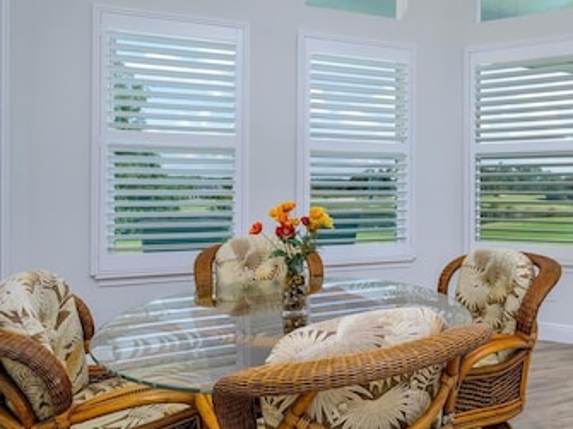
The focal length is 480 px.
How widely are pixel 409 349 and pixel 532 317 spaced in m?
1.10

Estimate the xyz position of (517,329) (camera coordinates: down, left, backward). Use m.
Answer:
(0.48, -0.97, -1.87)

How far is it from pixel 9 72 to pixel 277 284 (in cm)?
217

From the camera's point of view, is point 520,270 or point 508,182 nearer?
point 520,270

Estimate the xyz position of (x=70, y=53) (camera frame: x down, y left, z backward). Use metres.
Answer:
(-1.07, 1.37, -3.47)

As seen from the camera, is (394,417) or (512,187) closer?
(394,417)

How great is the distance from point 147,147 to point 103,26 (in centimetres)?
85

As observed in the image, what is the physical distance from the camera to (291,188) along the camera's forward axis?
3766 mm

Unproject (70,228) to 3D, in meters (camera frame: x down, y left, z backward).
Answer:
(0.08, 1.36, -3.52)

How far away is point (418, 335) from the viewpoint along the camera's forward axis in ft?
3.55

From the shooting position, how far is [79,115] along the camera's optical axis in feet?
11.5

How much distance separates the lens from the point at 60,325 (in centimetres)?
194

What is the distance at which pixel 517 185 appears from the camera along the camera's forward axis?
3668mm

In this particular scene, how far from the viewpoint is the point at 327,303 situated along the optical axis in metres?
2.26

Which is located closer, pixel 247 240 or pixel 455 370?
pixel 455 370

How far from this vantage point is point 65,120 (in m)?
3.49

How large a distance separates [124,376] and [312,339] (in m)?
0.70

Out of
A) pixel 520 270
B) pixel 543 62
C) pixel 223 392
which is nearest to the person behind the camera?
pixel 223 392

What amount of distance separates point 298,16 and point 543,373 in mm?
3168

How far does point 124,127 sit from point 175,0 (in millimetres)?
963

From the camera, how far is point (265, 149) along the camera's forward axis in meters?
3.71

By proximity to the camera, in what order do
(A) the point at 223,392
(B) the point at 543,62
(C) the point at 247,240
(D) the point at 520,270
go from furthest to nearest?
(B) the point at 543,62 > (C) the point at 247,240 > (D) the point at 520,270 > (A) the point at 223,392

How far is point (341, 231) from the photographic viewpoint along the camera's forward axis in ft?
12.7
